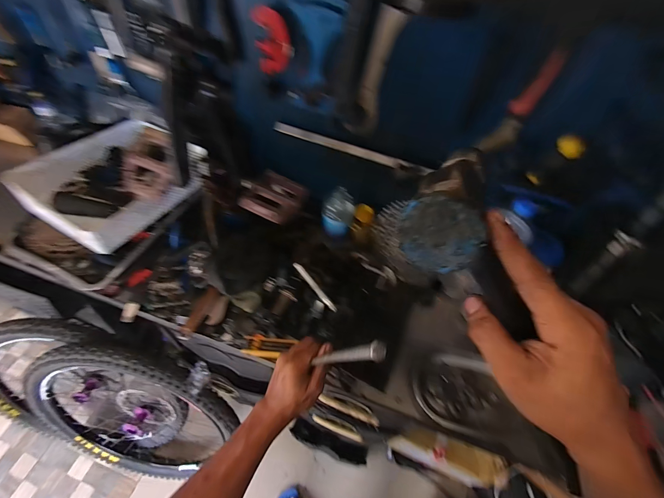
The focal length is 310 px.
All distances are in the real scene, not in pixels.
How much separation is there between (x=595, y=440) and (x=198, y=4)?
774mm

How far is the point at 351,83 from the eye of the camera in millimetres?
562

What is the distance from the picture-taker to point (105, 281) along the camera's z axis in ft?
2.04

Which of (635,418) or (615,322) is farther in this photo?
(615,322)

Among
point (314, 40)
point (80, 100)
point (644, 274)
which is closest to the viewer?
point (314, 40)

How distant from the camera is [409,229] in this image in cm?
18.3

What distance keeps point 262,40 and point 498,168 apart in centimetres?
48.4

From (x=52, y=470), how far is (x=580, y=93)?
6.178 ft

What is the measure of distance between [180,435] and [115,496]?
1.149 ft

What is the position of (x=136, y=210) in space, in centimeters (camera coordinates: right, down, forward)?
(-40.7, -8.0, 63.9)

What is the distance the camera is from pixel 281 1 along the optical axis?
1.656ft

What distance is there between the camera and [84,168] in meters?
0.73

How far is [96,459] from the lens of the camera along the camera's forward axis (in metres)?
1.15

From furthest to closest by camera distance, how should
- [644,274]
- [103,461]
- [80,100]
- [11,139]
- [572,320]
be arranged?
1. [103,461]
2. [11,139]
3. [80,100]
4. [644,274]
5. [572,320]

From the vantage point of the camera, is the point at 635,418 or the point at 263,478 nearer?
the point at 635,418

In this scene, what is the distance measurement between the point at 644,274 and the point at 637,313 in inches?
4.07

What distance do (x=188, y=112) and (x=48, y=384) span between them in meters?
1.06

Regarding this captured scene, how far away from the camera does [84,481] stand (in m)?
1.14

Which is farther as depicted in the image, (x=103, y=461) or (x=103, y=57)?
(x=103, y=461)

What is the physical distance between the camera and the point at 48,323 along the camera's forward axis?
875 mm

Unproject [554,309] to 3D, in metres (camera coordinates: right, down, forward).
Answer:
(0.141, 0.038, 0.201)

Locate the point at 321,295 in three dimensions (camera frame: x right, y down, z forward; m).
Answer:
(-0.024, 0.102, 0.681)

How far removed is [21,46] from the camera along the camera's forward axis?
70.6 centimetres
